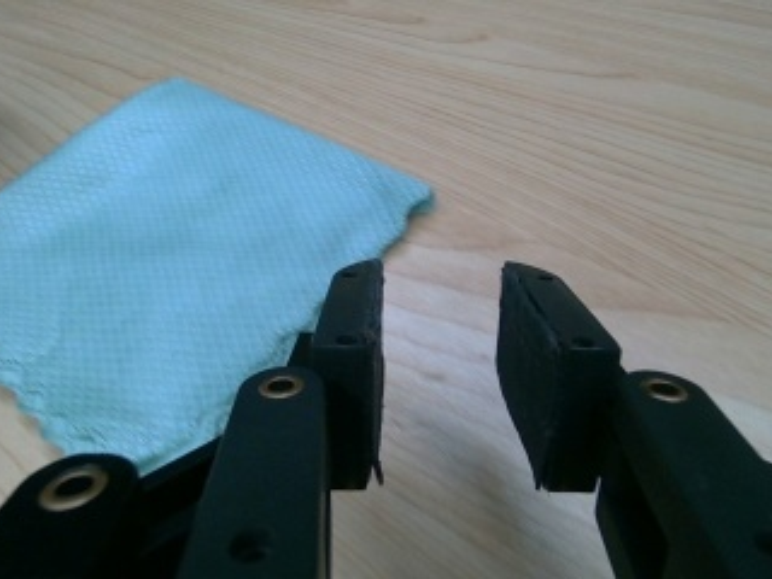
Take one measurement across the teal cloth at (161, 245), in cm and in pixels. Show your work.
Real span ≈ 12.2 cm
Opposite edges: (15, 392), (283, 124)
Apparent span = √((283 - 15)² + (392 - 124)²) = 379 px
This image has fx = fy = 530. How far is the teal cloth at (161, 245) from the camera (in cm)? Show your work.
Distance from the camera = focal length · real span / apparent span = 530 · 12.2 / 379 = 17.1 cm
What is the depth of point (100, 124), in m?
0.20
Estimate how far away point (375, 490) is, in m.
0.12
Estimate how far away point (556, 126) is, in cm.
19.2
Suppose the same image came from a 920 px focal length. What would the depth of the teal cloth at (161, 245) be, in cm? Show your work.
Distance from the camera = focal length · real span / apparent span = 920 · 12.2 / 379 = 29.6 cm
